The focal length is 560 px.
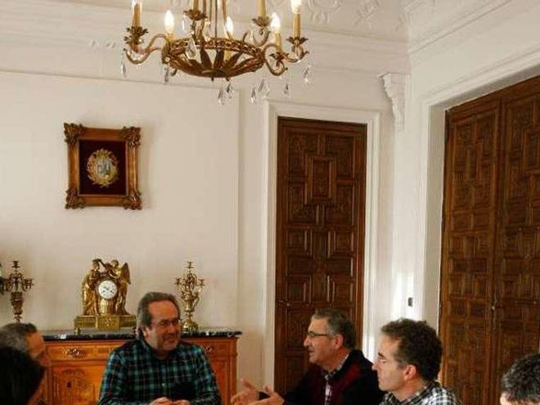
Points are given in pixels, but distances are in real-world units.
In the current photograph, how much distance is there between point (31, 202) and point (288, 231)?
7.00ft

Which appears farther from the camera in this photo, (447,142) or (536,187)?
(447,142)

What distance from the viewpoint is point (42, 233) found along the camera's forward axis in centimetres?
429

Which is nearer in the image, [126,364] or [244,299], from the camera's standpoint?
[126,364]

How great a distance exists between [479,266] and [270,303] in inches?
67.8

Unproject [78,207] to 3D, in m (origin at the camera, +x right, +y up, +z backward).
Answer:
(-1.51, -0.04, -4.36)

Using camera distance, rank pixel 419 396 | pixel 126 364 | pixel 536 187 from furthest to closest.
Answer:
1. pixel 536 187
2. pixel 126 364
3. pixel 419 396

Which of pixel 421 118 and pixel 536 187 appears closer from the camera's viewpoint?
pixel 536 187

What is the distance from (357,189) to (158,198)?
1.82m

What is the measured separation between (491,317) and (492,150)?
1.24 m

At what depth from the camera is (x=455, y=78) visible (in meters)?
4.50

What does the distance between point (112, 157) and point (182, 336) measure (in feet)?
4.98

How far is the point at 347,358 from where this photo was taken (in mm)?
2617

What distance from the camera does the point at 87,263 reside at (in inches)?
173

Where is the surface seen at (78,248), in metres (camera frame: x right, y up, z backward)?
(-1.51, -0.36, -4.38)

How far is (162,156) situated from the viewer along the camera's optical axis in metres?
4.58

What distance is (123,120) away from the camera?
4.49 meters

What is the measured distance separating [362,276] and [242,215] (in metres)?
1.27

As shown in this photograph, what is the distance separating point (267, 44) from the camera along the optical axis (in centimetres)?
262

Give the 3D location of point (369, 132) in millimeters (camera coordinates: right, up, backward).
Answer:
(914, 648, -5199)

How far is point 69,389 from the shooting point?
3960 mm

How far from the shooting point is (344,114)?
5108mm

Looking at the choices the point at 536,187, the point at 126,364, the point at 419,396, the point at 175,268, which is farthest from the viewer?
the point at 175,268
